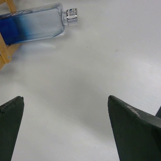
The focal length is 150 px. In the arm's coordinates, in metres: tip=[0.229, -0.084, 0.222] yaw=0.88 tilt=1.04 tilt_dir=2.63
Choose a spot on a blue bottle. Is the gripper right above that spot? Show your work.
Blue bottle: pixel (23, 28)
Spot straight below the gripper: (91, 99)
Gap right in the picture ≈ -0.133 m
Gap up in the picture ≈ 0.156 m
Picture right, in the arm's axes = (cos(yaw), sin(yaw)) = (cos(0.88), sin(0.88)) = (0.637, 0.771)
Picture up, in the arm's axes = (-sin(yaw), cos(yaw)) = (-0.771, 0.637)
Move = gap right × picture right + gap up × picture up = -0.133 × (0.637, 0.771) + 0.156 × (-0.771, 0.637) = (-0.205, -0.003) m
New position = tip + move = (0.229, -0.084) + (-0.205, -0.003) = (0.024, -0.087) m
Length of the move = √((-0.205)² + (-0.003)²) = 0.205 m
Lined up (within 0.02 m)? 0.205 ≥ 0.02, so no
